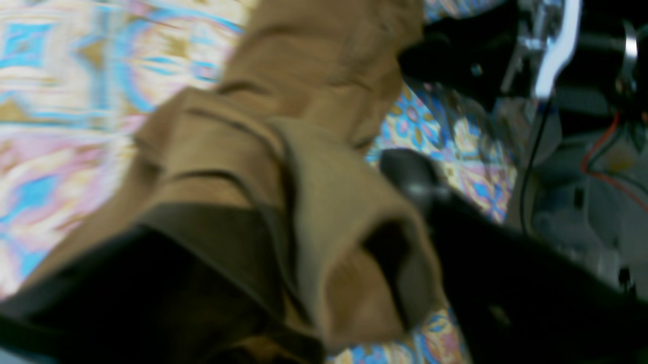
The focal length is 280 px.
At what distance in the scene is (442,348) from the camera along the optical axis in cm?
22.7
